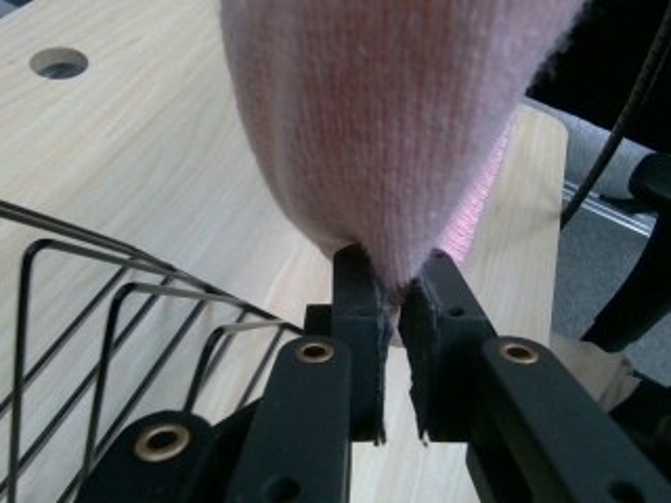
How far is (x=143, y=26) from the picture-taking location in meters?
0.501

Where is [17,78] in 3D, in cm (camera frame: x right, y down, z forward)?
(-29.3, -16.0, 42.3)

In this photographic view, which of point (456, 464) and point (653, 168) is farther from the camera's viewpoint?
point (653, 168)

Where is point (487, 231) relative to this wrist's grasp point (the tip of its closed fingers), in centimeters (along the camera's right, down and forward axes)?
(13.4, -2.6, 32.3)

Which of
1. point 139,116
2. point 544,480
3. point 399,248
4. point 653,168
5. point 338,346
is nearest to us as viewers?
point 544,480

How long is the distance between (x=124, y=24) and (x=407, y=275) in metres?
0.529

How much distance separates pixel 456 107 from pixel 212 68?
472mm

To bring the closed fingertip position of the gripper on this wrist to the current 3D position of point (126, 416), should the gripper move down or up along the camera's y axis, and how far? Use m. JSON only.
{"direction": "down", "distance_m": 0.096}

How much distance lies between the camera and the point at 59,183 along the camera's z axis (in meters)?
0.370

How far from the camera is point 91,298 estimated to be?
1.060ft

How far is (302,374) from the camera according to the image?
0.067 m

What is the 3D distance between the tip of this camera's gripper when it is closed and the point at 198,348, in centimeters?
24.1

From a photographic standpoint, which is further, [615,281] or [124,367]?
[615,281]

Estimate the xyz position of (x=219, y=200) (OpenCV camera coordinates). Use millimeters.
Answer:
(-100, -44, 392)

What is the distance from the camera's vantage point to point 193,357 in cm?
31.5

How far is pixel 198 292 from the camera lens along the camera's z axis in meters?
0.336

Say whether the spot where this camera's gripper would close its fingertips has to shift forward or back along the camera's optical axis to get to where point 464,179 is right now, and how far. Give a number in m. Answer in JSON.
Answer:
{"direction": "back", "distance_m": 0.029}

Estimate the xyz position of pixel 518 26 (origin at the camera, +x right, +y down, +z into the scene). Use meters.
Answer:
(0.027, -0.034, 0.066)

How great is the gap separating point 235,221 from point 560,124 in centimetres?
43.6

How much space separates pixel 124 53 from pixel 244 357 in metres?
0.353

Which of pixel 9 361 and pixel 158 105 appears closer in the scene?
pixel 9 361

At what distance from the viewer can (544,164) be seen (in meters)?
0.512

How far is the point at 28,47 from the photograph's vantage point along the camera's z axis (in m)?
0.448

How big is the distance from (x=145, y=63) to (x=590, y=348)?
0.568m

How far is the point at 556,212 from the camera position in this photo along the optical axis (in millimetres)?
470

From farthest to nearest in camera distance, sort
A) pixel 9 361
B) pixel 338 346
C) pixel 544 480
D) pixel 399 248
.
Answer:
1. pixel 9 361
2. pixel 399 248
3. pixel 338 346
4. pixel 544 480

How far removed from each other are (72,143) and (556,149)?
0.513m
